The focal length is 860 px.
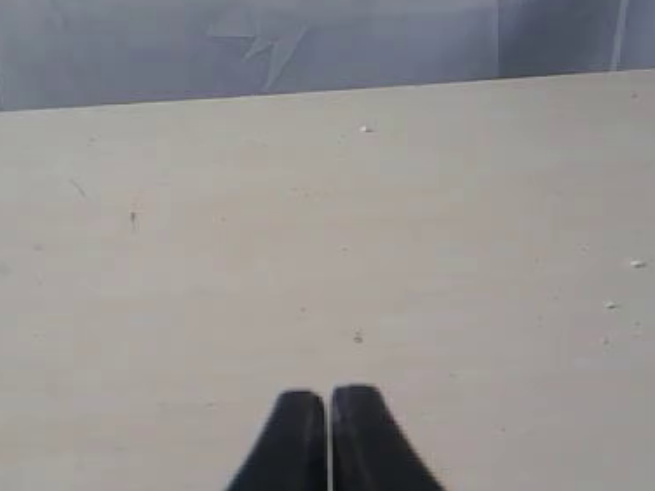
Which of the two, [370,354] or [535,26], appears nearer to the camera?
[370,354]

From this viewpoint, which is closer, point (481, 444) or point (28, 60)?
point (481, 444)

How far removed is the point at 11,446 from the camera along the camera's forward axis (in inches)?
14.51

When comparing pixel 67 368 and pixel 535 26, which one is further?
pixel 535 26

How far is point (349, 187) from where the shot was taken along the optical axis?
1.800 ft

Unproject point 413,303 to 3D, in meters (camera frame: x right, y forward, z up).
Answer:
(0.044, 0.442, -0.030)

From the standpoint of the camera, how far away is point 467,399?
38.1cm

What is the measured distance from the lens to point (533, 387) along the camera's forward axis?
1.270 feet

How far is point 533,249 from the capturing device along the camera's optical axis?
479 mm

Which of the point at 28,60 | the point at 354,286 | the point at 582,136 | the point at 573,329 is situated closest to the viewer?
the point at 573,329

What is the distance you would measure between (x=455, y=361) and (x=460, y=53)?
466mm

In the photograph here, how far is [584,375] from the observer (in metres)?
0.39

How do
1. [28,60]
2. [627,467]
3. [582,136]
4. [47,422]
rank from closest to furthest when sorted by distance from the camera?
[627,467] < [47,422] < [582,136] < [28,60]

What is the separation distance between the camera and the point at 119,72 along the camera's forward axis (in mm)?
783

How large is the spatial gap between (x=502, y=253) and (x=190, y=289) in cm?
17.2

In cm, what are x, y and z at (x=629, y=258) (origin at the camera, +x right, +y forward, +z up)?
(16.4, 46.9, -0.7)

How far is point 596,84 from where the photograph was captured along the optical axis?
2.210ft

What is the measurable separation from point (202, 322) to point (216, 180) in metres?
0.15

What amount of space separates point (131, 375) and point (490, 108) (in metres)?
0.36

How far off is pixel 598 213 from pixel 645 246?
0.04m

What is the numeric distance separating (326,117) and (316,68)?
17.0 centimetres

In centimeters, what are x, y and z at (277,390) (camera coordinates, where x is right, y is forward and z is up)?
(-2.3, 39.1, -6.6)

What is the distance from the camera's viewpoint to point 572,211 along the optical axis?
513 millimetres
